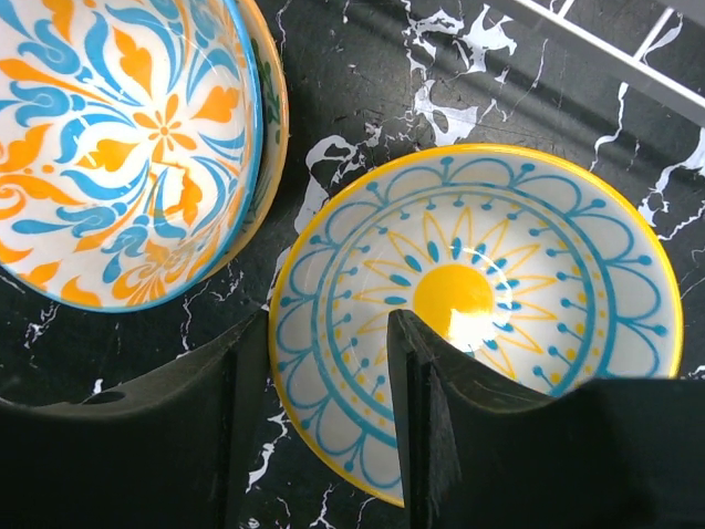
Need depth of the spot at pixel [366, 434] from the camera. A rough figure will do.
157 mm
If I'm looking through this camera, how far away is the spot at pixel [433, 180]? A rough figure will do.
127 mm
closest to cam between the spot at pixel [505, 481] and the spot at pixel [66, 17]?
the spot at pixel [505, 481]
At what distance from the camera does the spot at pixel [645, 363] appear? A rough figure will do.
130 mm
